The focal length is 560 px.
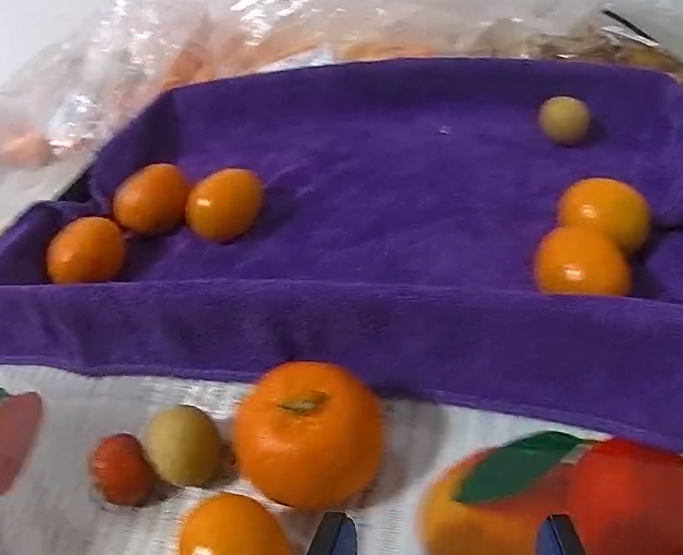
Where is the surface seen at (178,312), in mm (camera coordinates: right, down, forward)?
(-57, 10, 190)

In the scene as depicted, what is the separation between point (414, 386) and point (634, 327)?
0.070 metres

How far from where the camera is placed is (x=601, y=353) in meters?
0.142

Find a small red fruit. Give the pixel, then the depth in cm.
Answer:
[122, 467], 16.1 cm

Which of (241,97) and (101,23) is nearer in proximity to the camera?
(241,97)

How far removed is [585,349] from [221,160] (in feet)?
0.832

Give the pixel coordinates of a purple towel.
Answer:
[397,280]

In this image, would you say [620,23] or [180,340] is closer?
[180,340]

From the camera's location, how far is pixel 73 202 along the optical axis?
0.934 ft

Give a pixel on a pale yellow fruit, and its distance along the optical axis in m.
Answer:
(183, 442), 0.161 m

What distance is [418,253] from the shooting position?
0.225m

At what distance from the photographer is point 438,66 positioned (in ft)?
1.017

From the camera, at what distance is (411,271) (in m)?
0.217

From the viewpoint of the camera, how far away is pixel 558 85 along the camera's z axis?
0.286 m

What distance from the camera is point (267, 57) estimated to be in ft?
1.239

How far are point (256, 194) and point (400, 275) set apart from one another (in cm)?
8.4

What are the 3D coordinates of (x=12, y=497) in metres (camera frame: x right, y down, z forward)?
(-0.137, 0.078, 0.183)

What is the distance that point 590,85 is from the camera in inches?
10.98

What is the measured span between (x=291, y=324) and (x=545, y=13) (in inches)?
10.43

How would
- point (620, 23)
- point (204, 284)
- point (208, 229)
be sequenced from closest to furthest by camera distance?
point (204, 284), point (208, 229), point (620, 23)
